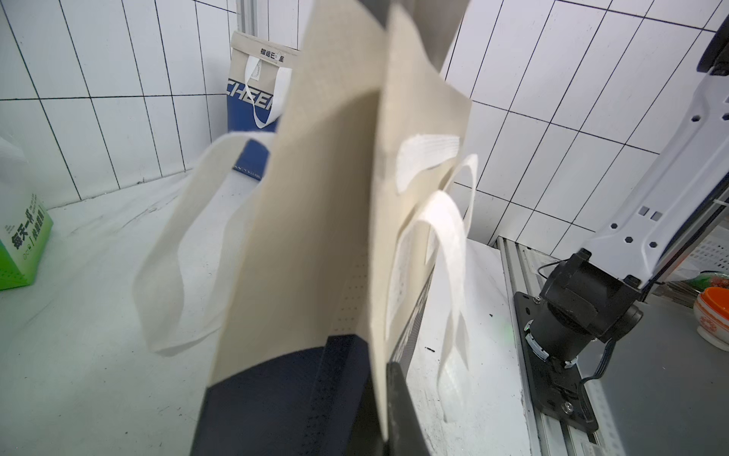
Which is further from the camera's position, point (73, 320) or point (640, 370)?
point (640, 370)

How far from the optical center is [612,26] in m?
0.42

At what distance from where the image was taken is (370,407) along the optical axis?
67 mm

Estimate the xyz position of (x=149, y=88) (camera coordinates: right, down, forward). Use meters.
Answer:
(-0.429, -0.247, 0.480)

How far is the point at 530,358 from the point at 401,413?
36.9 centimetres

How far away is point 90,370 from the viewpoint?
22.8cm

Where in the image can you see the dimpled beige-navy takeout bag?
[316,206]

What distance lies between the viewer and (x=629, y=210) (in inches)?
10.87

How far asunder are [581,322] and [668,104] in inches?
16.98

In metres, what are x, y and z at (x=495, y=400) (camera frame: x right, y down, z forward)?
(0.136, 0.185, 0.295)

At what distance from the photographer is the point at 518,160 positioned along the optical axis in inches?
21.55

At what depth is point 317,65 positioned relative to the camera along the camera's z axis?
0.163 feet

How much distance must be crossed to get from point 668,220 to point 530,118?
323 mm

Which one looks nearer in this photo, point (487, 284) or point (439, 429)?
point (439, 429)

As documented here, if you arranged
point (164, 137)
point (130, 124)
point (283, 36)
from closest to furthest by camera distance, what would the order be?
point (130, 124) < point (164, 137) < point (283, 36)

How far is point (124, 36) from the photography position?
426 millimetres

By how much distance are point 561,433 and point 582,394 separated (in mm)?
67

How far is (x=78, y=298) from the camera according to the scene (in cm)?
27.6
